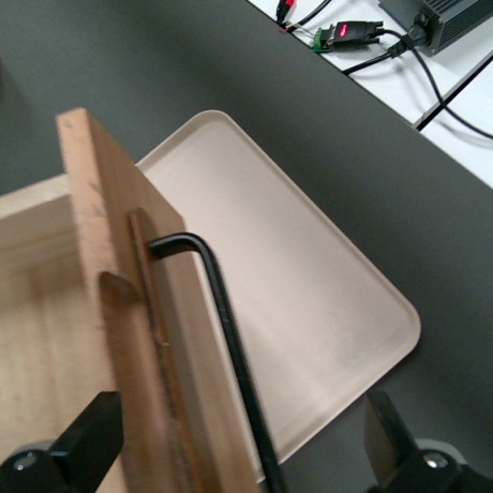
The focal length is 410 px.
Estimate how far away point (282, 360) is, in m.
0.446
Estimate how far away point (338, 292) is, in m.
0.454
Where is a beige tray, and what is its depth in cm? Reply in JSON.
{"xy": [313, 310], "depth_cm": 45.4}
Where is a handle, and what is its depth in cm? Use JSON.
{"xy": [236, 344], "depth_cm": 19.3}
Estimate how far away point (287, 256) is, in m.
0.474
